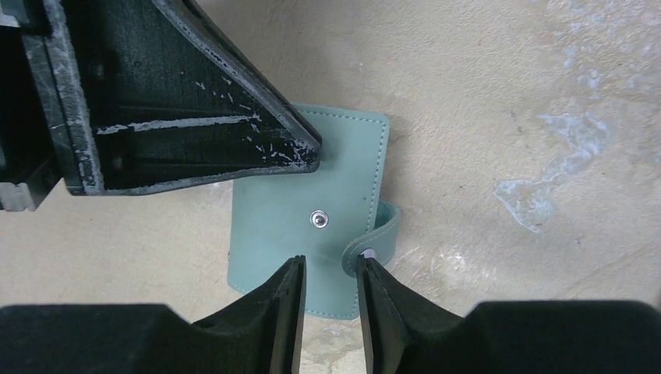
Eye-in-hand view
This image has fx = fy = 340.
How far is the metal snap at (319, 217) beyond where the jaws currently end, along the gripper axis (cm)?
2.9
